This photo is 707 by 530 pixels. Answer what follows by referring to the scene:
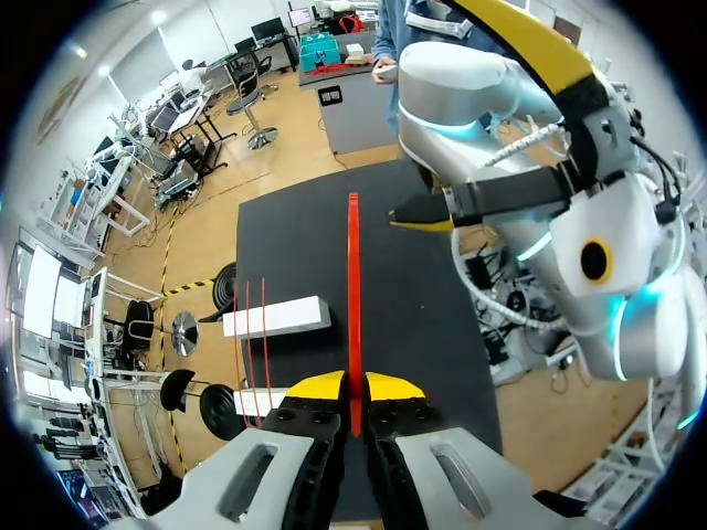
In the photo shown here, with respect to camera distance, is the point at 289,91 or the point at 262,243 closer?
the point at 262,243

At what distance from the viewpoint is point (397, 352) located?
584 mm

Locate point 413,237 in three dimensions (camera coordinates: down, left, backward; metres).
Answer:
(-0.105, -0.165, -0.683)

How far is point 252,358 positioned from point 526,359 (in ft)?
4.491

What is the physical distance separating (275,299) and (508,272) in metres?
1.191

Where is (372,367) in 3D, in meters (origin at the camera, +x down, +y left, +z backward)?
(0.247, -0.037, -0.579)

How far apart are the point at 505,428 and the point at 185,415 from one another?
2400 mm

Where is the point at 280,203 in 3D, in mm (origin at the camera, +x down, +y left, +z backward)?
(-250, 283, -785)

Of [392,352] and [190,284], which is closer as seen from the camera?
[392,352]

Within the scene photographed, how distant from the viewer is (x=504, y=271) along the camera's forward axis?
1171mm

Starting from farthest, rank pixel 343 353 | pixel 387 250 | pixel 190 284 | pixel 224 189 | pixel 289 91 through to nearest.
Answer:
1. pixel 289 91
2. pixel 224 189
3. pixel 190 284
4. pixel 387 250
5. pixel 343 353

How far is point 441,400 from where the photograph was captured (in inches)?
20.73

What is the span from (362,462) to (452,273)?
1.958ft

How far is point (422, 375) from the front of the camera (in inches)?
21.89

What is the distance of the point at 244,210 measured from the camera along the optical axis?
80.1cm

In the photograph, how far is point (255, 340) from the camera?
2.071 feet

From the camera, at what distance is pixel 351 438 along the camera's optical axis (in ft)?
1.689

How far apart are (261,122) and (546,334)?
3387 mm

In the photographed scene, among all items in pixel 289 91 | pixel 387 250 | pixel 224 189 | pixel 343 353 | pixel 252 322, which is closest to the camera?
pixel 252 322

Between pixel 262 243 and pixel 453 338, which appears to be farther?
pixel 262 243

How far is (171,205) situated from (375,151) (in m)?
2.361

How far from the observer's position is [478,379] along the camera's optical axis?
1.740 feet

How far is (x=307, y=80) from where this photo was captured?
3.776 ft
